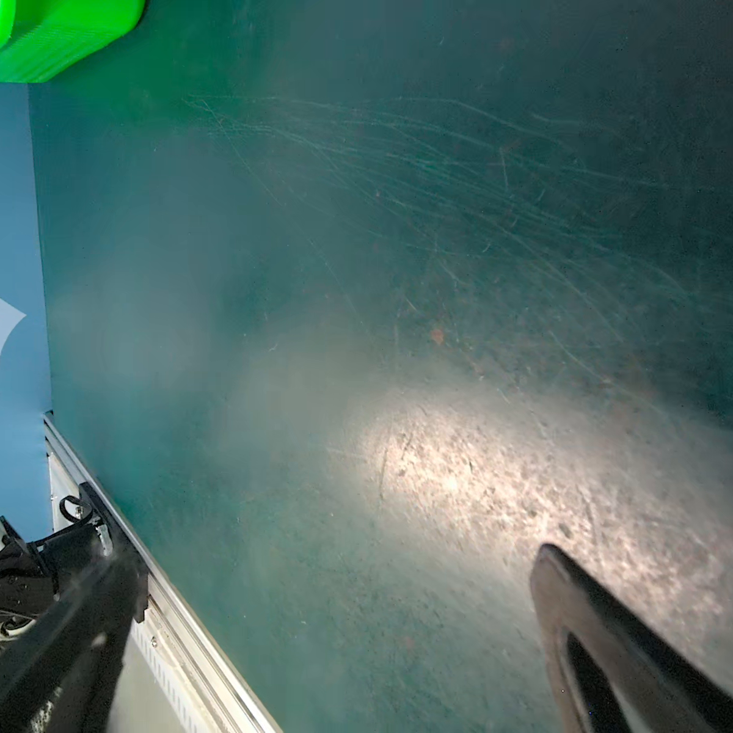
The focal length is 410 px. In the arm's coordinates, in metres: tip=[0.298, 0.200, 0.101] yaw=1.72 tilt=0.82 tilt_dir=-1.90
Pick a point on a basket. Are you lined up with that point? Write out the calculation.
Basket: at (37, 36)
Where the gripper would land if lowered vertically: (488, 469)
Offset right in the image ≈ -0.316 m
Offset up in the image ≈ 0.238 m
Image right, in the arm's axes = (cos(yaw), sin(yaw)) = (cos(1.72), sin(1.72)) = (-0.149, 0.989)
Image up, in the arm's axes = (-sin(yaw), cos(yaw)) = (-0.989, -0.149)
Move = offset right · image right + offset up · image up = -0.316 · (-0.149, 0.989) + 0.238 · (-0.989, -0.149) = (-0.188, -0.348) m
New position = tip + move = (0.298, 0.200) + (-0.188, -0.348) = (0.110, -0.148) m
Length of the move = √((-0.188)² + (-0.348)²) = 0.396 m
Lined up (within 0.02 m)? 0.396 ≥ 0.02, so no
